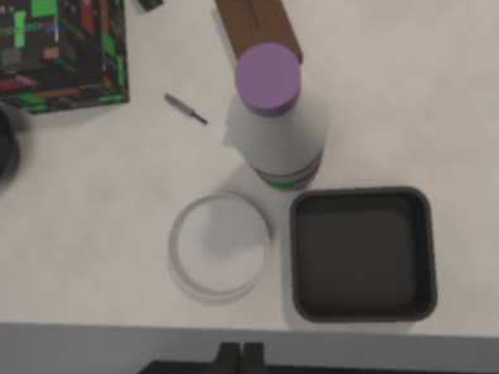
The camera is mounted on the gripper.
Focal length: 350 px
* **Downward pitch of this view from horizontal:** 78 degrees
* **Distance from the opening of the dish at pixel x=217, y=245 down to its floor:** 2cm
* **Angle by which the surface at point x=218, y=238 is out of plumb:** 90 degrees
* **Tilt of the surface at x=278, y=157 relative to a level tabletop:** 65 degrees
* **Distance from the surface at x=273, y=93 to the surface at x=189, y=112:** 22cm
